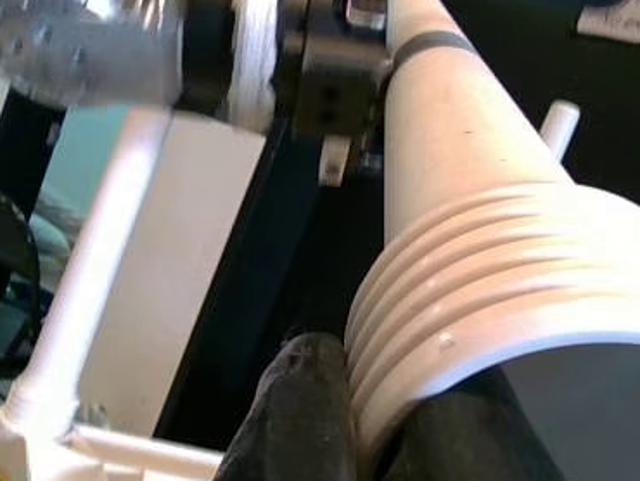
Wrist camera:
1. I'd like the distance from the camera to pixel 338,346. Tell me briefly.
The z-distance from the camera to pixel 338,346 is 81 millimeters.
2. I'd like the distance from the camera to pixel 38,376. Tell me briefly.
The z-distance from the camera to pixel 38,376 is 464 millimeters.
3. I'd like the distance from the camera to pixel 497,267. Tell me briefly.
The z-distance from the camera to pixel 497,267 is 72 millimeters.
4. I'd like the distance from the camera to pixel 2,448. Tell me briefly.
The z-distance from the camera to pixel 2,448 is 460 millimeters.
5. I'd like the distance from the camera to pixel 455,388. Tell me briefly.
The z-distance from the camera to pixel 455,388 is 66 millimeters.
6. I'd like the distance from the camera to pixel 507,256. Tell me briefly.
The z-distance from the camera to pixel 507,256 is 72 millimeters.
